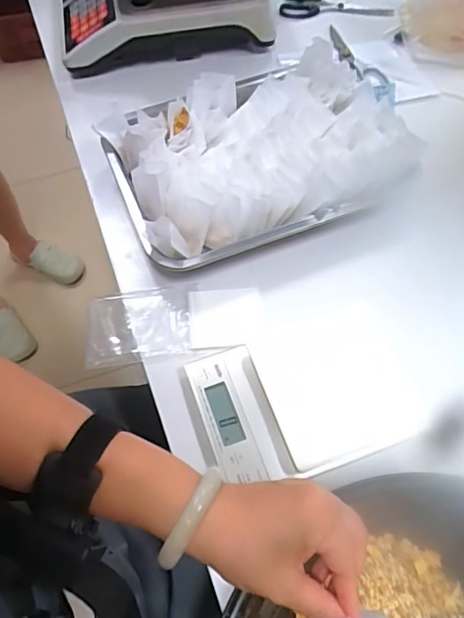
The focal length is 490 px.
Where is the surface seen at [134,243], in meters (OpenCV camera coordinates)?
(-0.119, -0.080, 0.604)

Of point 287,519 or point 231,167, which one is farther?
point 231,167

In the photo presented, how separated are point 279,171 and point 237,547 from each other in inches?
16.20

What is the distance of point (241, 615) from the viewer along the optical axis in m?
0.349

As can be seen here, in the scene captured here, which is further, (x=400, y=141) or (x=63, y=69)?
(x=63, y=69)

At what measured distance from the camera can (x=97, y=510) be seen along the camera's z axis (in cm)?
29.7

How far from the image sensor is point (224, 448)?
1.538ft

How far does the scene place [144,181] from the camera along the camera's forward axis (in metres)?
0.561

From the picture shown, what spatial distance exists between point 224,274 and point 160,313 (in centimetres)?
8.7

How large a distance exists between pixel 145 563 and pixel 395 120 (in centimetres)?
55.8

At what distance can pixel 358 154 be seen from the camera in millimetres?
593

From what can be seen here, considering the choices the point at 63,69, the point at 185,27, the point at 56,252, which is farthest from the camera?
the point at 56,252

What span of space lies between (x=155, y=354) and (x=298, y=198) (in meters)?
0.240

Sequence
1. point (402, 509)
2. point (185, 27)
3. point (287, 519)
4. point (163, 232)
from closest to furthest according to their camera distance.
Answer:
1. point (287, 519)
2. point (402, 509)
3. point (163, 232)
4. point (185, 27)

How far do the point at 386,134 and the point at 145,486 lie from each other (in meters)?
0.499

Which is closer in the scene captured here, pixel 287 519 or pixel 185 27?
pixel 287 519

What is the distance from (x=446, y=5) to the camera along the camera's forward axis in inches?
27.91

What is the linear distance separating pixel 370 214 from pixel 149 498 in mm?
431

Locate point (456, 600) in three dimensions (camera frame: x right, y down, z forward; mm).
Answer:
(189, 245, 416)

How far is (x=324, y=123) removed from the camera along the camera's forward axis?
610mm

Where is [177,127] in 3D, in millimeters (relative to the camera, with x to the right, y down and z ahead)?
(-70, -232, 632)

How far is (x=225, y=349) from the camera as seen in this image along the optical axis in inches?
20.72

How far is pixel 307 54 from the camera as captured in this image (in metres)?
0.628
